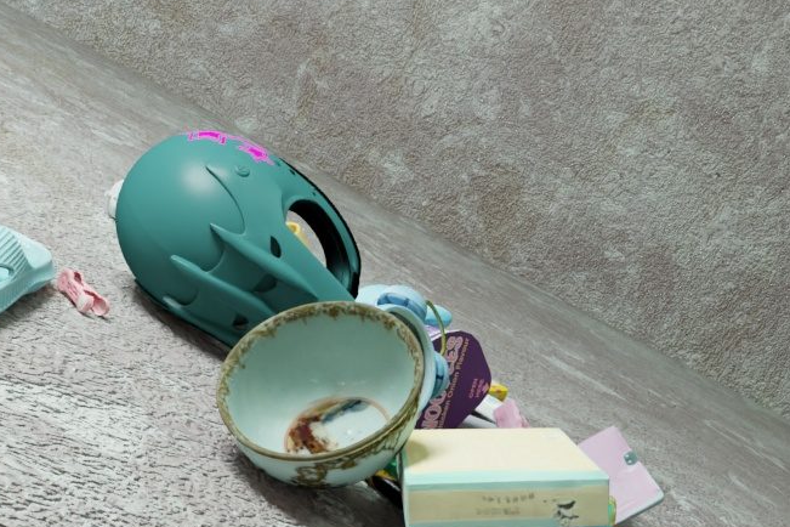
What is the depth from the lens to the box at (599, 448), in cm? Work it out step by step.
Opposite edges: (506, 400), (643, 512)
Actual size across the view ≈ 18.0 cm
Apparent size = √((643 − 506)² + (512 − 400)²) = 177 px
Focal length ≈ 1110 px
Depth = focal length × actual size ÷ apparent size = 1110 × 18.0 ÷ 177 = 112.9 cm
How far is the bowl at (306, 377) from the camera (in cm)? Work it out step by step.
Opposite edges: (218, 378), (428, 378)
Actual size across the view ≈ 16.3 cm
Apparent size = 428 − 218 = 210 px
Depth = focal length × actual size ÷ apparent size = 1110 × 16.3 ÷ 210 = 86.2 cm
